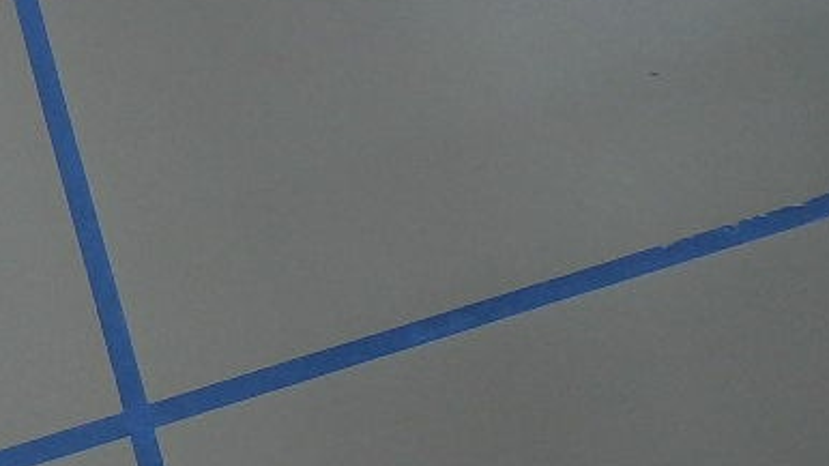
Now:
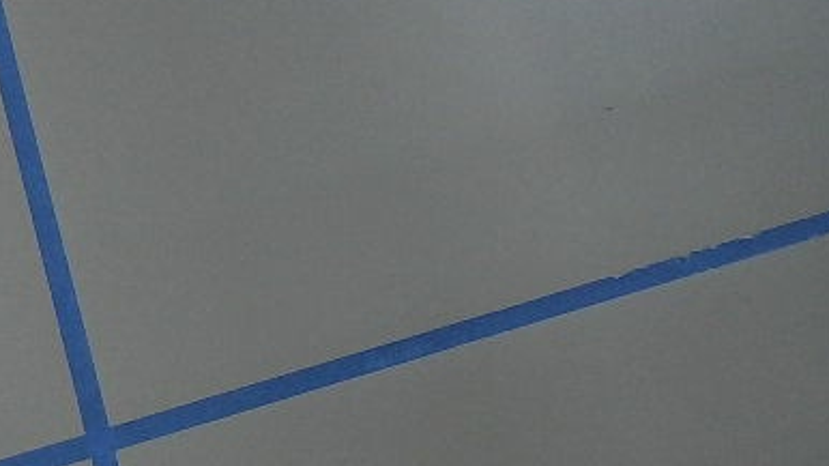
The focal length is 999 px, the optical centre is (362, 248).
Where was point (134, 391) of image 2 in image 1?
[172, 369]
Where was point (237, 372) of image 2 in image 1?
[277, 347]
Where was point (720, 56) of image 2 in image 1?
[768, 18]
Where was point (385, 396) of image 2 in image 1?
[428, 370]
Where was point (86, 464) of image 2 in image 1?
[125, 443]
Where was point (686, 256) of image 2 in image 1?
[735, 225]
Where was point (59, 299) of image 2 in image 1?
[93, 274]
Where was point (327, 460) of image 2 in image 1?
[370, 436]
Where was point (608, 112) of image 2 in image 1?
[654, 77]
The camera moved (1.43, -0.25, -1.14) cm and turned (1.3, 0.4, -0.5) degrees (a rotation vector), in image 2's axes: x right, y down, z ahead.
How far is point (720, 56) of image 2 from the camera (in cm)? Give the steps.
In image 1: (768, 18)
Lens distortion: small
Without the rotation = (768, 18) rotated by (-1.3, -0.4, 0.5) degrees = (760, 46)
Disparity in x = 760 - 720 = 40 px
Pixels from centre = 760 - 362 = 398 px
Depth = (focal length · move right - pixels from centre · move ahead) / disparity = (999 · 1.43 - 398 · (-1.14)) / 40 = (1428.57 - (-453.72)) / 40 = 1882.29 / 40 = 47.1 cm
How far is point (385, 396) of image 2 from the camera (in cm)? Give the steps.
In image 1: (428, 370)
Lens distortion: small
Without the rotation = (428, 370) rotated by (-1.3, -0.4, 0.5) degrees = (420, 394)
Disparity in x = 420 - 385 = 35 px
Pixels from centre = 420 - 362 = 58 px
Depth = (focal length · move right - pixels from centre · move ahead) / disparity = (999 · 1.43 - 58 · (-1.14)) / 35 = (1428.57 - (-66.12)) / 35 = 1494.69 / 35 = 42.7 cm
